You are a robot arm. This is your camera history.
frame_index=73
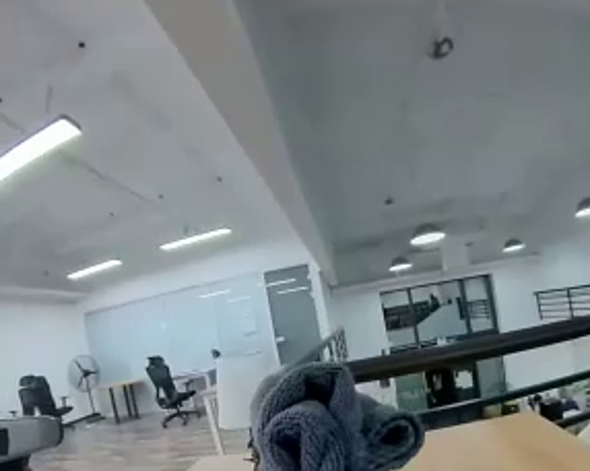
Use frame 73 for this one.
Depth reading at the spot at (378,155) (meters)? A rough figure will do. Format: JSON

{"result_m": 4.2}

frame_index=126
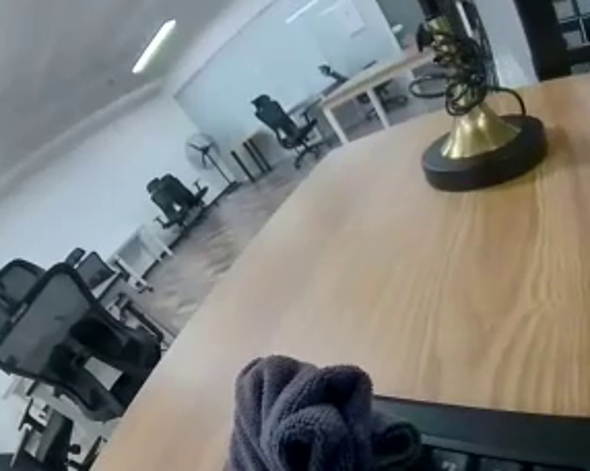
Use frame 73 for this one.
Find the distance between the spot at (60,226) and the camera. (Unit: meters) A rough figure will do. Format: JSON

{"result_m": 4.8}

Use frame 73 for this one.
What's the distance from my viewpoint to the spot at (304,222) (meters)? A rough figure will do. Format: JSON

{"result_m": 2.9}

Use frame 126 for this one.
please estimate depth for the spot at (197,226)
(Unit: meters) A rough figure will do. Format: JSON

{"result_m": 6.0}

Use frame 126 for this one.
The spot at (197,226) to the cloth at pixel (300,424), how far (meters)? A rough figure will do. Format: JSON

{"result_m": 6.2}

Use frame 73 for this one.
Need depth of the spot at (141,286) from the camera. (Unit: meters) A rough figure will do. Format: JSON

{"result_m": 5.9}

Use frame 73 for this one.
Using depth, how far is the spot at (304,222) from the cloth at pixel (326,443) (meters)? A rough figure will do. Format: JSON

{"result_m": 2.9}

